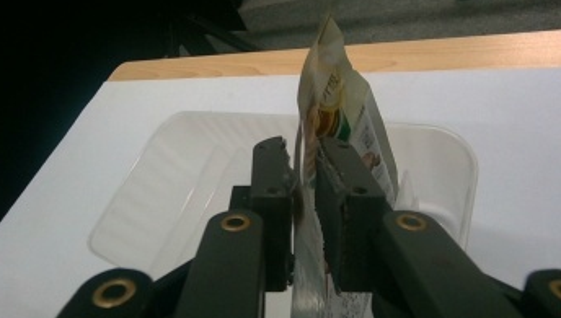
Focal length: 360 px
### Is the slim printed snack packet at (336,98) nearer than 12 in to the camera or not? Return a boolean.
true

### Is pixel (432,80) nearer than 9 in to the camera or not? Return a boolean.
false

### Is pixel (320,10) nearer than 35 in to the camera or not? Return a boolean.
false

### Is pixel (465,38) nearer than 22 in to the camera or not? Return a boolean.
true

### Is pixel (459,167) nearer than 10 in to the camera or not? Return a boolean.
true

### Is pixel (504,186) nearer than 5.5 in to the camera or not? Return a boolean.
false

